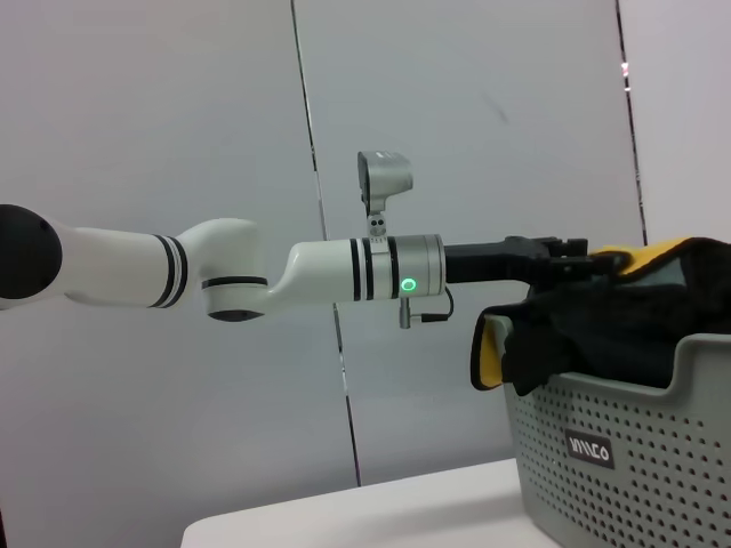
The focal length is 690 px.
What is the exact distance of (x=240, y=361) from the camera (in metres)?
0.819

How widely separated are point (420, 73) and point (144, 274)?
18.68 inches

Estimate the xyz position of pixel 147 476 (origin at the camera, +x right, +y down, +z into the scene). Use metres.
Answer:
(-0.260, 0.231, 0.805)

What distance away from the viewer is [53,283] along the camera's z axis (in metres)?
0.444

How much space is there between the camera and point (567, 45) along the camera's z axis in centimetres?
86.8

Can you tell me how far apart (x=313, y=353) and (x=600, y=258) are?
0.372m

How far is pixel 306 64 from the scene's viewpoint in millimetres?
819

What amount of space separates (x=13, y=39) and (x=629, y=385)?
0.727 m

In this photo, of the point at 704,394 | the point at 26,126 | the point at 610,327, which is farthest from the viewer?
the point at 26,126

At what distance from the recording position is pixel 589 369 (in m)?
0.486

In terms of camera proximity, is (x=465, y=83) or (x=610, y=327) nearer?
(x=610, y=327)

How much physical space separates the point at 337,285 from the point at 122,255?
17.0 centimetres

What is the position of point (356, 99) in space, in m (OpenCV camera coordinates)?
(-0.020, -0.211, 0.829)

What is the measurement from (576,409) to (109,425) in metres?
0.539

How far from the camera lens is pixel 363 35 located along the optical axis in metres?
0.827

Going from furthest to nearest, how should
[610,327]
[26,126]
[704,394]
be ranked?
1. [26,126]
2. [610,327]
3. [704,394]

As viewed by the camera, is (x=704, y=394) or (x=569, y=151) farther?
(x=569, y=151)

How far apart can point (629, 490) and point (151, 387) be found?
0.544 m

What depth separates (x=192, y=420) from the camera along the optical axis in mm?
812

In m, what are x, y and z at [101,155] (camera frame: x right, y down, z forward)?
(-0.308, -0.137, 0.788)

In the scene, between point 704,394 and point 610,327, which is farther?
point 610,327

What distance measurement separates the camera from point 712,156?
2.501 feet

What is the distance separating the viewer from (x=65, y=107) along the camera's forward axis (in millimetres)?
781
